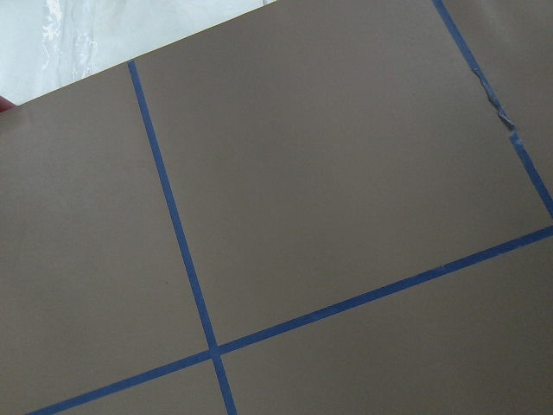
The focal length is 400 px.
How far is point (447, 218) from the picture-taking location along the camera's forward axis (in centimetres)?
44.9

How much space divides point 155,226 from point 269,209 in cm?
14.2

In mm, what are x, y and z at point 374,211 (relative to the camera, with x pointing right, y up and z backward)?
(112, -2, -461)

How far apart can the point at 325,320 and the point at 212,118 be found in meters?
0.282

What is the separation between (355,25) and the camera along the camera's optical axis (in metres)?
0.517

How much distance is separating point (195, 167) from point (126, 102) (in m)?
0.137

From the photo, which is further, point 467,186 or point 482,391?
point 467,186

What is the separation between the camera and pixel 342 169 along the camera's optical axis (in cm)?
47.7

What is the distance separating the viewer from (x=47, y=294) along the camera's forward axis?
0.491 meters

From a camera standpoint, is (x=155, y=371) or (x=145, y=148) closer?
(x=155, y=371)

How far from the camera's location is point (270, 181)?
1.592ft

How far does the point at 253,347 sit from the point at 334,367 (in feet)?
0.298

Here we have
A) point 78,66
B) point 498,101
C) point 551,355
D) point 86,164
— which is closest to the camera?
point 551,355

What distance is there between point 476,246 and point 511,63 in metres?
0.228

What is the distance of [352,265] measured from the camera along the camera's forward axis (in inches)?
17.77

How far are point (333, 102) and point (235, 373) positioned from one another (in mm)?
338

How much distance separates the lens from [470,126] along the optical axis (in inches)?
18.43

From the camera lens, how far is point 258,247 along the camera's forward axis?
0.470 meters

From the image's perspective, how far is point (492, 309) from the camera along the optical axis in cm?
42.3

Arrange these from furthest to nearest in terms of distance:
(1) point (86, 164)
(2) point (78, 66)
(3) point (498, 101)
(2) point (78, 66)
(1) point (86, 164)
(3) point (498, 101)

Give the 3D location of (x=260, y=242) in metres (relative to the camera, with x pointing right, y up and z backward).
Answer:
(-0.019, -0.038, -0.471)

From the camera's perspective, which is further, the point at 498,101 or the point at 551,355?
the point at 498,101

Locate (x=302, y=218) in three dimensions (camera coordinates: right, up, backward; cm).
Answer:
(3.0, -1.0, -47.0)
